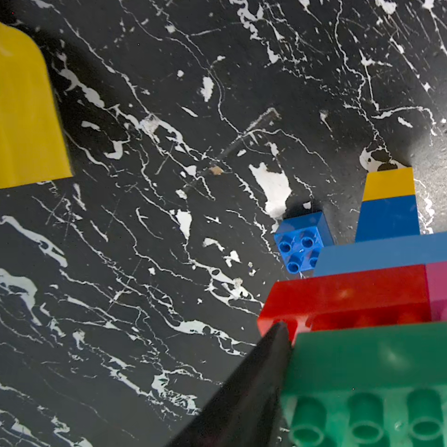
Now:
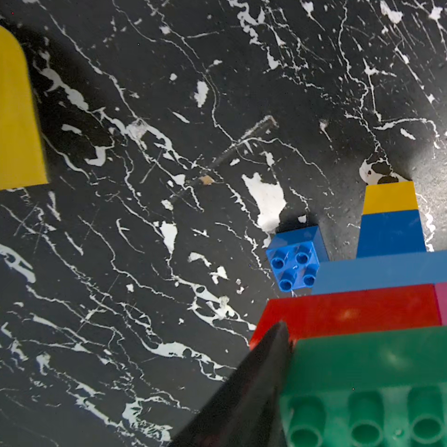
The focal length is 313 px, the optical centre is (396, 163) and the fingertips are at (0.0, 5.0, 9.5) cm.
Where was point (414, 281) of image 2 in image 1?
[408, 262]
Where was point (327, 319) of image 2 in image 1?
[327, 301]
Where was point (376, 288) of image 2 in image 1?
[373, 269]
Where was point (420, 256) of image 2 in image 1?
[414, 239]
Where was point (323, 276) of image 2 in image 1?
[324, 259]
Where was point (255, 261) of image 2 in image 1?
[265, 245]
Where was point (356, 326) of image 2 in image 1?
[355, 313]
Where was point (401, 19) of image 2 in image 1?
[395, 9]
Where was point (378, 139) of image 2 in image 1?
[376, 128]
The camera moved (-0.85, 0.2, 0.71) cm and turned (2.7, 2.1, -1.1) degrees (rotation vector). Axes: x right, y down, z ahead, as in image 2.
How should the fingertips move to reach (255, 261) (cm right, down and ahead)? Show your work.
In image 1: (265, 245)
Lens distortion: small
With the camera's turn undone = (265, 245) rotated by (-2.7, -2.1, 1.1) degrees = (248, 260)
Shift in x = 248 - 255 = -7 px, too small to triangulate
Estimated depth ≈ 22.4 cm
Right of the camera ≈ -10.1 cm
Down from the camera ≈ 6.5 cm
Offset = (right, down, depth) - fingertips = (-10.1, 6.5, 22.4) - (0.0, 5.0, 9.5) = (-10.1, 1.5, 12.9) cm
Between the fingers? no
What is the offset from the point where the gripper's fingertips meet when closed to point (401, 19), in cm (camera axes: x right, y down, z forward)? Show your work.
In image 1: (395, 9)
Lens distortion: small
With the camera's turn undone = (395, 9) rotated by (-2.7, -2.1, 1.1) degrees = (386, 27)
Shift in x = 386 - 401 = -15 px
Pixels from centre = 386 - 396 = -10 px
Depth = (focal length × move right - pixels from centre × move ahead) / shift = (313 × (-0.85) - (-10) × 0.71) / (-15) = (-266.05 - (-7.1)) / (-15) = -258.95 / (-15) = 17.3 cm
Right of the camera ≈ 0.3 cm
Down from the camera ≈ -7.5 cm
Offset = (right, down, depth) - fingertips = (0.3, -7.5, 17.3) - (0.0, 5.0, 9.5) = (0.3, -12.5, 7.8) cm
Between the fingers? no
